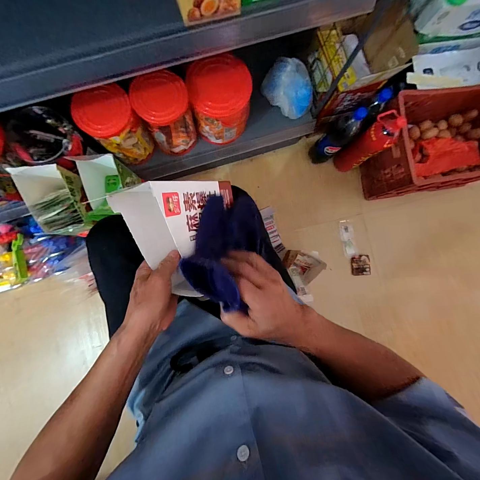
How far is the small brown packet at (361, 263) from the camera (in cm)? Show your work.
Endpoints: (360, 254), (360, 275)
Physical span ~ 8.8 cm
Apparent span = 275 - 254 = 21 px
Focal length ~ 220 px
Distance = focal length * physical span / apparent span = 220 * 8.8 / 21 = 92.2 cm
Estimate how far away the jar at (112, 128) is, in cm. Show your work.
Endpoints: (91, 88), (133, 164)
Physical span ~ 22.9 cm
Apparent span = sqrt((133 - 91)**2 + (164 - 88)**2) = 87 px
Distance = focal length * physical span / apparent span = 220 * 22.9 / 87 = 57.9 cm
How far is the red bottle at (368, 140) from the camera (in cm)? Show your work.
Endpoints: (340, 171), (401, 115)
Physical span ~ 29.1 cm
Apparent span = sqrt((401 - 340)**2 + (171 - 115)**2) = 83 px
Distance = focal length * physical span / apparent span = 220 * 29.1 / 83 = 77.1 cm
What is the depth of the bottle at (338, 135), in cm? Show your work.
Endpoints: (365, 106), (310, 161)
Physical span ~ 26.5 cm
Apparent span = sqrt((365 - 310)**2 + (161 - 106)**2) = 78 px
Distance = focal length * physical span / apparent span = 220 * 26.5 / 78 = 74.7 cm
